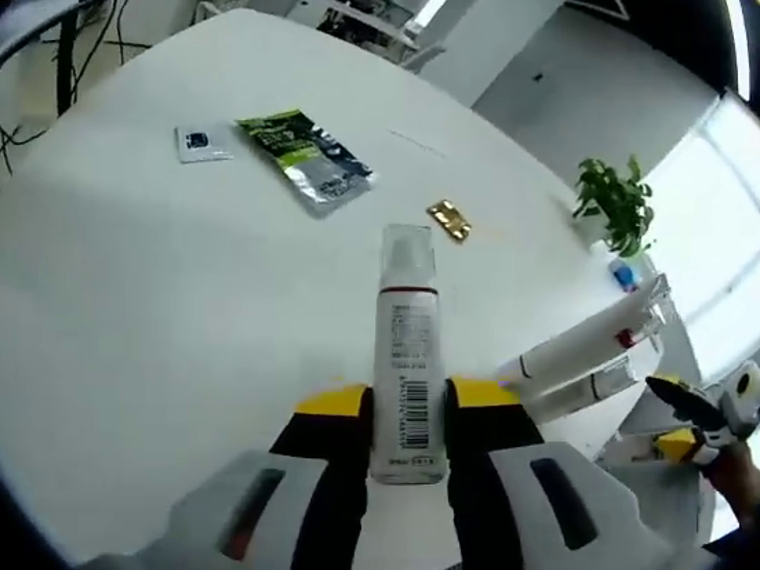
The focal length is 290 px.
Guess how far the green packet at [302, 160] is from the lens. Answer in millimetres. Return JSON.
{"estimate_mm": 297}
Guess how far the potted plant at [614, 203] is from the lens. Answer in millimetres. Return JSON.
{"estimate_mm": 770}
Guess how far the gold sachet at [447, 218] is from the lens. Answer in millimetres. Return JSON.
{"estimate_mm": 395}
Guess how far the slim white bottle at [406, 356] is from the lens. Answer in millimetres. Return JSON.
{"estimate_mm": 102}
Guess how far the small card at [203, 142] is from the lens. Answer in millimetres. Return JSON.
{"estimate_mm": 238}
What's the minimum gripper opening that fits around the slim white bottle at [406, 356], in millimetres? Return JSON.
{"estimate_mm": 24}
